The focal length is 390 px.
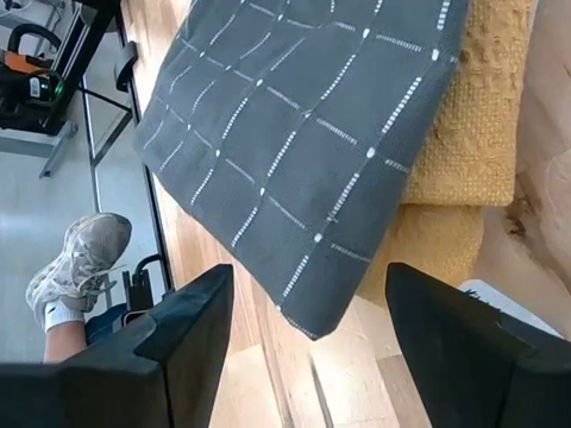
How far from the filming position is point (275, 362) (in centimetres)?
25.7

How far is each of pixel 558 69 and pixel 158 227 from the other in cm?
33.0

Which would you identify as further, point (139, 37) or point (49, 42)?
point (49, 42)

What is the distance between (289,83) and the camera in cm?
15.0

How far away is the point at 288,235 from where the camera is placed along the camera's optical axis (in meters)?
0.142

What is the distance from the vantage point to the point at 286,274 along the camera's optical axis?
0.143 metres

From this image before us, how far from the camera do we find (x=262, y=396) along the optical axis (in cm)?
26.4

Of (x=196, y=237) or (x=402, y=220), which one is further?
(x=196, y=237)

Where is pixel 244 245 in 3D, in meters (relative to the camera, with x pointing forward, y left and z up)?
(0.155, 0.017, -0.013)

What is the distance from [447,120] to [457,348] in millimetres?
85

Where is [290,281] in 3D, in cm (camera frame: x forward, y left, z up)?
(14.2, -0.2, -2.5)

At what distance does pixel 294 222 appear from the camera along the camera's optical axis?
141 millimetres

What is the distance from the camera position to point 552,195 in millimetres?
157

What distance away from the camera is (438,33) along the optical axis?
4.46 inches

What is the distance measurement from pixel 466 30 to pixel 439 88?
0.028 metres

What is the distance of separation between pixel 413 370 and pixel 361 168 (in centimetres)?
6.3

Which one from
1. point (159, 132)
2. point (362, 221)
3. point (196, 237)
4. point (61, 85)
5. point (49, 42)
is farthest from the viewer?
point (49, 42)

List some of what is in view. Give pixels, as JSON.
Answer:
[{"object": "shoe", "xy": [76, 268]}]
